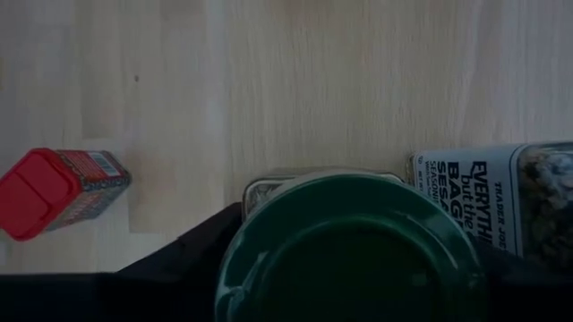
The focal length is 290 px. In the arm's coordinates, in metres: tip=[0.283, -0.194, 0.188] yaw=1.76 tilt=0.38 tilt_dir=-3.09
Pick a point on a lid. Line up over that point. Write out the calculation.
Lid: at (40, 189)
Where the gripper would land: (316, 210)
Error right in the picture ~ -0.190 m
Error up in the picture ~ 0.000 m
Picture right, in the arm's axes = (cos(yaw), sin(yaw)) = (cos(1.76), sin(1.76)) = (-0.188, 0.982)
Picture up, in the arm's axes = (-sin(yaw), cos(yaw)) = (-0.982, -0.188)
Move = error right * picture right + error up * picture up = -0.190 * (-0.188, 0.982) + 0.000 * (-0.982, -0.188) = (0.036, -0.187) m
Goal = tip + move = (0.283, -0.194) + (0.036, -0.187) = (0.319, -0.381) m
Distance to move = sqrt(0.036**2 + (-0.187)**2) = 0.190 m
Lined up before the move (within 0.02 m)? 0.190 >= 0.02, so no
